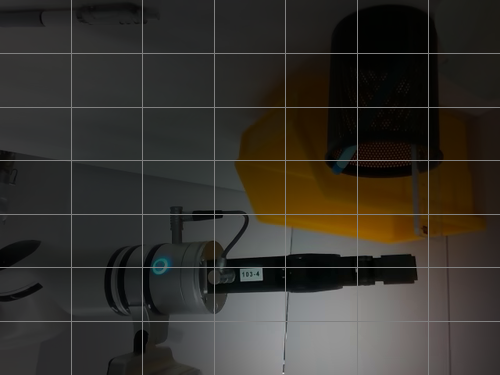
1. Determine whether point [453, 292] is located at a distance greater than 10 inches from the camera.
yes
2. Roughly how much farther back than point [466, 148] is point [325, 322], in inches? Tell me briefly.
Point [325, 322] sits 8.8 inches further back.
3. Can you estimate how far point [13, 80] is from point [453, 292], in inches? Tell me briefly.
Roughly 20.2 inches.
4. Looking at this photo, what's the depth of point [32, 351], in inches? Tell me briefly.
Maybe 88.8 inches.
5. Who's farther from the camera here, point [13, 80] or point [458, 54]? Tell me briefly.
Point [13, 80] is more distant.
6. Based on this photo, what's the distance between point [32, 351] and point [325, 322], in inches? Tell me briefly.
I get 78.6 inches.
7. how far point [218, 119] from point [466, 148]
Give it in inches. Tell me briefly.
They're about 10.9 inches apart.
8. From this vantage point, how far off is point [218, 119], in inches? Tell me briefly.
22.5 inches or so.
